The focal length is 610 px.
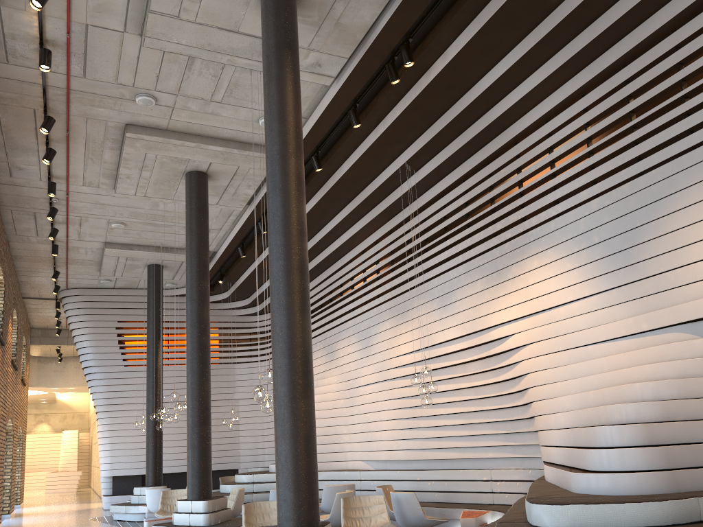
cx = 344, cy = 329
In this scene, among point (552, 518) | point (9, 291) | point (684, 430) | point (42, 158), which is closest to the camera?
point (552, 518)

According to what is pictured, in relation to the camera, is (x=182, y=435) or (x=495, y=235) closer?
(x=495, y=235)

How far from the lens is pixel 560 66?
6758 millimetres

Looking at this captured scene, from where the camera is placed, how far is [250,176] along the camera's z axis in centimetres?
1039

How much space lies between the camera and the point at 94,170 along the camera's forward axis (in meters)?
10.1

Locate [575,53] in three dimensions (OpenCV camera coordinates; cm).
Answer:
(249, -297, 652)

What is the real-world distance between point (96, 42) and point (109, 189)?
4.17 metres

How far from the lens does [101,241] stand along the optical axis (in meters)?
13.5

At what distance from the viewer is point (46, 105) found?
8.15 m

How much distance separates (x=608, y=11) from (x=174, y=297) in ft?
46.1

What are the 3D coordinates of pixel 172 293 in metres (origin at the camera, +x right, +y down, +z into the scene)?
(-4.99, -1.04, 17.59)

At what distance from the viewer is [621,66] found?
21.4ft

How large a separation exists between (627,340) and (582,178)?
6.40 feet

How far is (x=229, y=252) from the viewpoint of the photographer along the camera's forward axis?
14076 mm

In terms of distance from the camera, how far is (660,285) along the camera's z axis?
5.93 meters

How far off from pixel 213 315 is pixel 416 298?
30.8 feet

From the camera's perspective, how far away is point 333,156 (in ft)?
31.8

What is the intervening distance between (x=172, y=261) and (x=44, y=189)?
424 cm

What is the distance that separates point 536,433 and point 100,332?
42.7 feet

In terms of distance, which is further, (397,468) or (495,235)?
(397,468)

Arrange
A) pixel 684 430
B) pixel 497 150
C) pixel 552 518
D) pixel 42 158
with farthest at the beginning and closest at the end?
pixel 42 158 > pixel 497 150 > pixel 684 430 > pixel 552 518

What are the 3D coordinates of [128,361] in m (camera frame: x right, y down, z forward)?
(-6.14, 0.92, 17.18)

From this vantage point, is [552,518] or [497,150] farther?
[497,150]
